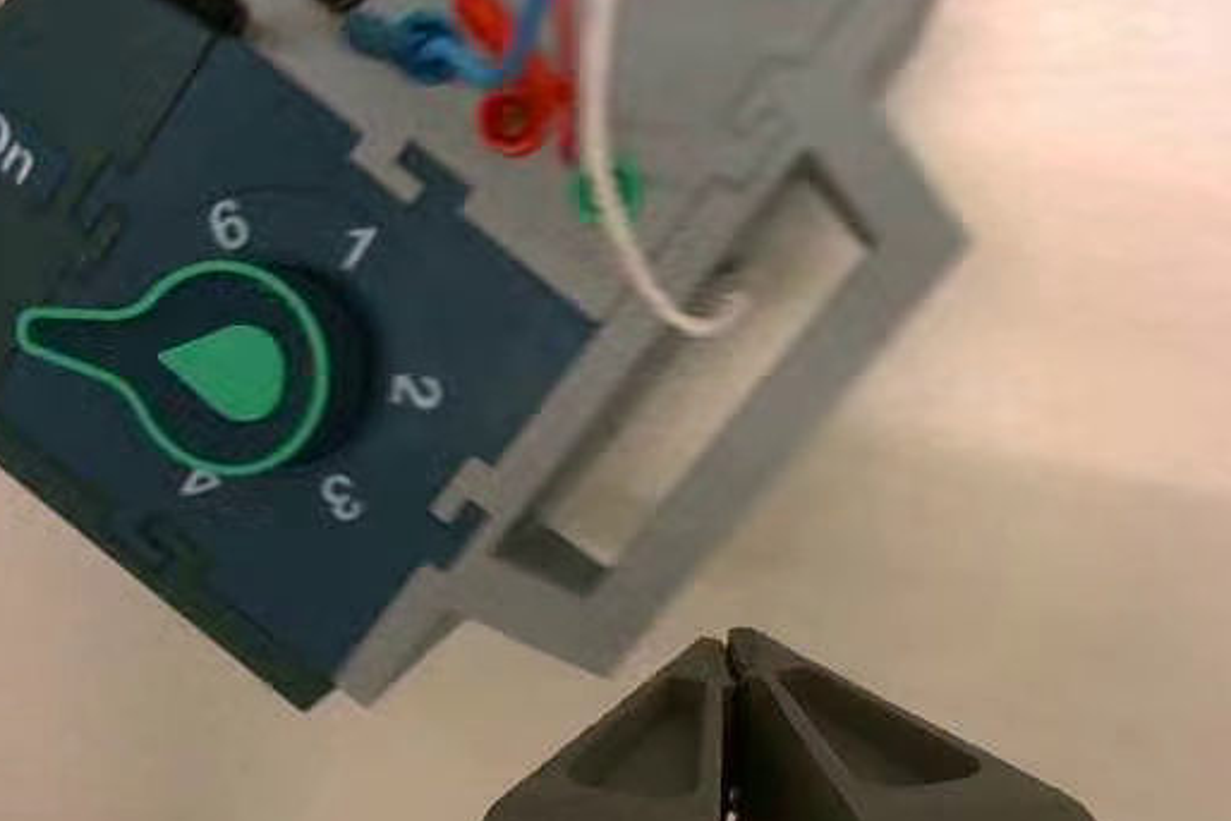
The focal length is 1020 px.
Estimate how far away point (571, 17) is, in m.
0.20
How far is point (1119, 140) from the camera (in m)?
0.27
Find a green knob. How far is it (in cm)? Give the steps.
Pixel: (223, 372)
Edges: (171, 275), (226, 475)
Size in pixels = √((226 − 171)² + (475 − 275)²) = 207 px
Physical size ≈ 4.0 cm
Depth = focal length × physical size ÷ size in pixels = 1020 × 4.0 ÷ 207 = 19.7 cm
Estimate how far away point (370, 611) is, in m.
0.22
